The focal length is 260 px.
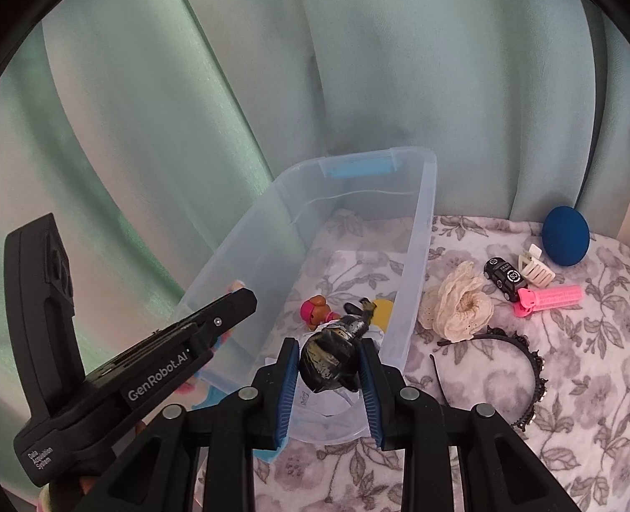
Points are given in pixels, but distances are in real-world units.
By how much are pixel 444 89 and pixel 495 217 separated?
0.219 meters

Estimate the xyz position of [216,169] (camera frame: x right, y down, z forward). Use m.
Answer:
(-0.140, -0.124, 0.330)

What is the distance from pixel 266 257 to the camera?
1.038 ft

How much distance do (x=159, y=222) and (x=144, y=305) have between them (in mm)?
100

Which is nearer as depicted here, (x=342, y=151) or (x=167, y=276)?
(x=167, y=276)

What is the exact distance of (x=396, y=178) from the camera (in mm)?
295

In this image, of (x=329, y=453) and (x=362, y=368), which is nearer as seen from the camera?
(x=362, y=368)

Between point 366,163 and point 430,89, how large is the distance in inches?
4.92

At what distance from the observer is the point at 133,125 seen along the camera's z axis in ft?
0.700

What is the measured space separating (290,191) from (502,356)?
13.25 inches

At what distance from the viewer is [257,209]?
0.986ft

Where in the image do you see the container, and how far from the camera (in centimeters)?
[361, 184], 32.4 centimeters

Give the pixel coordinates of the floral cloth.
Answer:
(590,401)

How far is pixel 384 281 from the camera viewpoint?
348mm

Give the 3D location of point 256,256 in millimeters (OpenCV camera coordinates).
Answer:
(-69, 0, 299)

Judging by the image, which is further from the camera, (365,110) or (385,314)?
(365,110)

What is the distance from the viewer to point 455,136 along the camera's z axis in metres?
0.260

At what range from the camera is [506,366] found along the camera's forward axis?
7.78 inches

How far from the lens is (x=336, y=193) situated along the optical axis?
351mm
